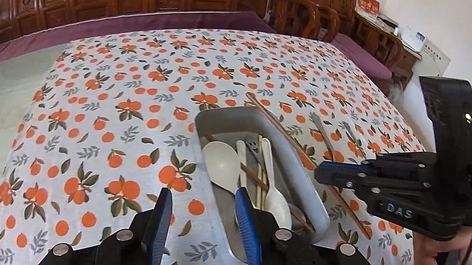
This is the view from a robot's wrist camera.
* **physical length of the white spoon (millimetres):** 72
* **the white spoon at (223, 163) to the grey metal tray at (301, 178) straight line (millimetres):** 106
